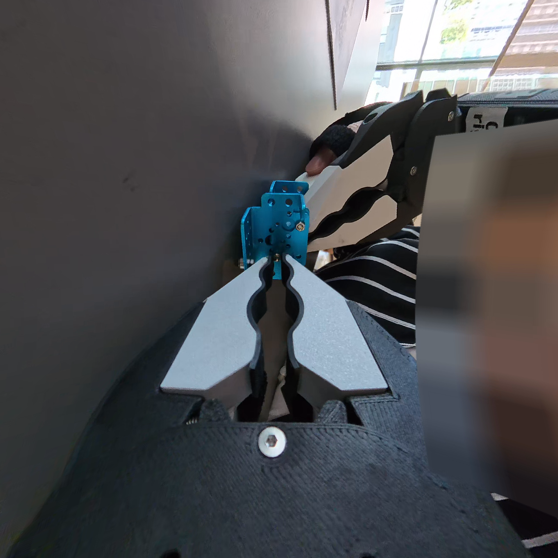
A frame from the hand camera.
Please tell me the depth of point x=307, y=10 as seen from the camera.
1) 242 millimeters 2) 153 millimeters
2
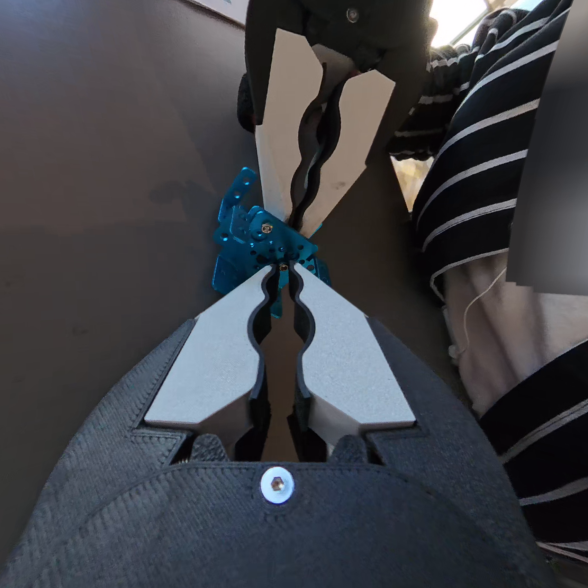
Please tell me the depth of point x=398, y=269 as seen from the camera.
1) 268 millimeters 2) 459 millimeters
1
